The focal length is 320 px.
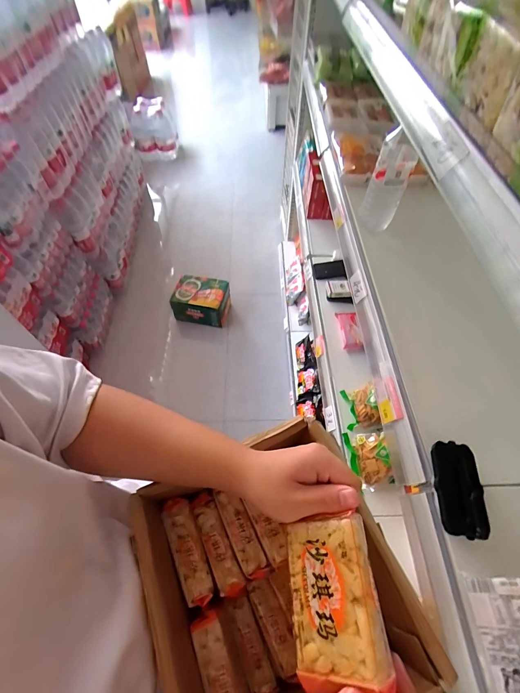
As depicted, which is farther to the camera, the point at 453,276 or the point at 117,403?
the point at 453,276

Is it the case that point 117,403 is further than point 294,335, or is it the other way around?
point 294,335

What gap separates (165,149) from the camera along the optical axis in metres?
2.460

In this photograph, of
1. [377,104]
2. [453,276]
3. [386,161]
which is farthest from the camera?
[377,104]

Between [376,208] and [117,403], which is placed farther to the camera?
[376,208]

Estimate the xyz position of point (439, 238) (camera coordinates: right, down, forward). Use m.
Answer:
(0.362, -0.218, 0.650)

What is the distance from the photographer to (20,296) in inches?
45.77

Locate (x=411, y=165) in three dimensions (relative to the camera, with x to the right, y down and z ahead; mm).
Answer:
(269, -322, 575)

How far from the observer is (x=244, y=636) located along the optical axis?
421mm

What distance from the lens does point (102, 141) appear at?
69.51 inches

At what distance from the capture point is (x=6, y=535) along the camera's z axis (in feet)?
0.721

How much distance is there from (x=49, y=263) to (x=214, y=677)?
1414 millimetres

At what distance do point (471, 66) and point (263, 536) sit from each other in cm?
55.6

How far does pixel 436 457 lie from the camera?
1.373ft

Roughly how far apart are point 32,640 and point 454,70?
0.606 meters

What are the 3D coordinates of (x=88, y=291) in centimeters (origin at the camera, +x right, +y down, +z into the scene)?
(-86.6, -27.8, 163.3)

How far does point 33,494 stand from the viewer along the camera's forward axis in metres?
0.254

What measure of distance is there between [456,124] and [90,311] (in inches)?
66.30

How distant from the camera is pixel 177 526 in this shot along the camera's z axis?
1.353 feet

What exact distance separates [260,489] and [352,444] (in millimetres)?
594

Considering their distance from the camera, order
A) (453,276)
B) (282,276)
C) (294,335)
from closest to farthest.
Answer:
(453,276), (294,335), (282,276)

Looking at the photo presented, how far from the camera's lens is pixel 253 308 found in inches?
77.15

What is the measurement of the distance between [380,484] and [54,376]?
73.0 cm
